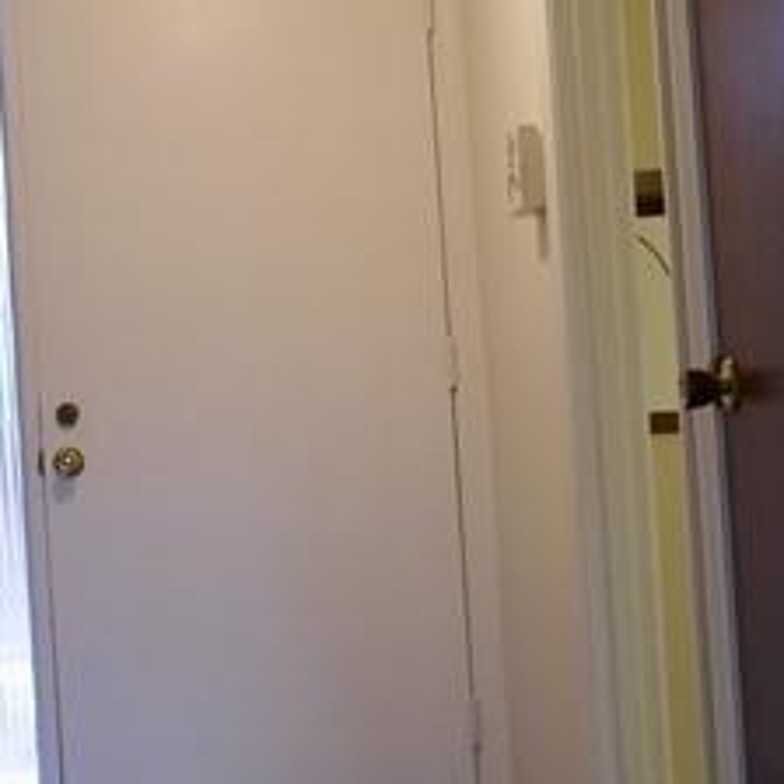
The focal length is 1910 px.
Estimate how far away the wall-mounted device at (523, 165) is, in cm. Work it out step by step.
Opposite edges: (526, 123), (526, 219)
True span: about 17.6 cm
Apparent span = 219 - 123 = 96 px
Distance = focal length * true span / apparent span = 1910 * 17.6 / 96 = 350.2 cm
